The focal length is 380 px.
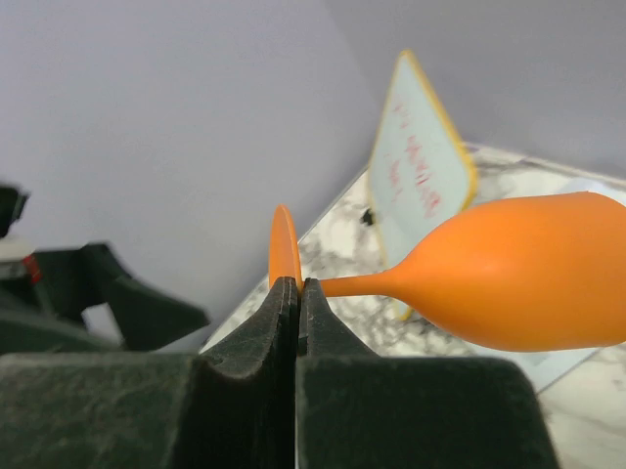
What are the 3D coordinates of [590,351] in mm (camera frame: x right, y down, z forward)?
(330, 137, 455)

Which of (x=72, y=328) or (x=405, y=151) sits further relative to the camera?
(x=405, y=151)

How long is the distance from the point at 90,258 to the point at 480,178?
0.629 metres

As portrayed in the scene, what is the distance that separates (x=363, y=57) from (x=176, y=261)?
55.7 centimetres

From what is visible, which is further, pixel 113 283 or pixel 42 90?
pixel 42 90

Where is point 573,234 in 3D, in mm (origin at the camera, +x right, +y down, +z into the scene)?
(111, -1, 163)

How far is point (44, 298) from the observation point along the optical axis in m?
0.260

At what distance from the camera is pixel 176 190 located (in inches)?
27.63

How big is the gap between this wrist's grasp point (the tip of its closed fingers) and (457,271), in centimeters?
7.1

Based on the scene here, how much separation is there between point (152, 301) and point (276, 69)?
1.863ft

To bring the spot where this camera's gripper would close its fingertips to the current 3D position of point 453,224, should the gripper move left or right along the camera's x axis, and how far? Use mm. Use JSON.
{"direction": "right", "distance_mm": 73}

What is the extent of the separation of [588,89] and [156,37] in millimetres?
618

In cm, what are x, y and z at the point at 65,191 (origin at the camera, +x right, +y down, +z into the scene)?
(-39.9, -7.2, 60.4)

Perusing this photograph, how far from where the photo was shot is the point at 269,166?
791mm

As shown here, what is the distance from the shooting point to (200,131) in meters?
0.685

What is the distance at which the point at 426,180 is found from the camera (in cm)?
50.0

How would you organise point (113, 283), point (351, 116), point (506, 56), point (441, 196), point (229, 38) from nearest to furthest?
point (113, 283) → point (441, 196) → point (506, 56) → point (229, 38) → point (351, 116)

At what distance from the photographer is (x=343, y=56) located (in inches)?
31.04

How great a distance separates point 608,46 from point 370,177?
42.4 cm

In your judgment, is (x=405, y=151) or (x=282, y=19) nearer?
(x=405, y=151)

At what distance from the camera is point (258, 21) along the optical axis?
668 mm

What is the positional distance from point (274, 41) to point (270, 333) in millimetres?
722

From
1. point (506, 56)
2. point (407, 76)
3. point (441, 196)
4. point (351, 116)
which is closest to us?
point (441, 196)

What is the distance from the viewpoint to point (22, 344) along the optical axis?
0.198 m

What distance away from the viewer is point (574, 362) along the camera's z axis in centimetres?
45.8

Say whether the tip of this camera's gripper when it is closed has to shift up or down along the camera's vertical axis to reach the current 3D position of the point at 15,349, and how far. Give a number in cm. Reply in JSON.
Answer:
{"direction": "down", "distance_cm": 3.9}

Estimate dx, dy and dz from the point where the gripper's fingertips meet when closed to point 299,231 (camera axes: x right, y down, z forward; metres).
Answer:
(-0.032, -0.034, 0.749)
